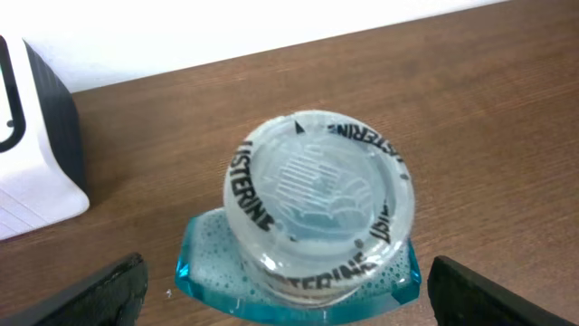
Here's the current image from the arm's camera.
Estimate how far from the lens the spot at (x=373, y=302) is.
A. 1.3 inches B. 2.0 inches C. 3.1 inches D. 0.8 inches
C
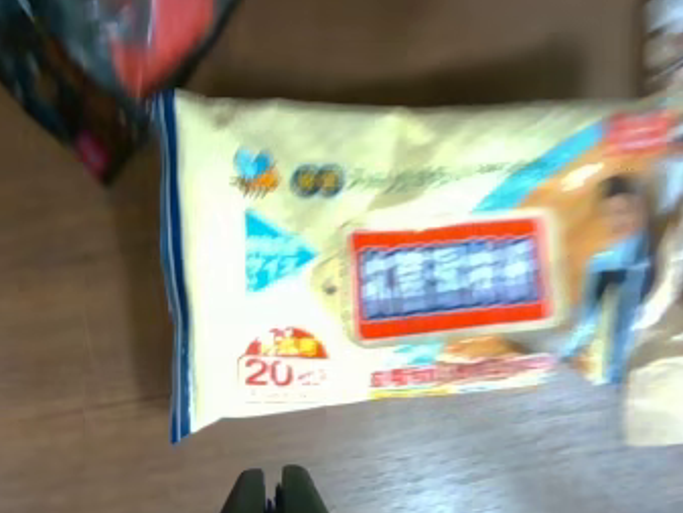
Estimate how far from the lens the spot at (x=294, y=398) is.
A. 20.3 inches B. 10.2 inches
B
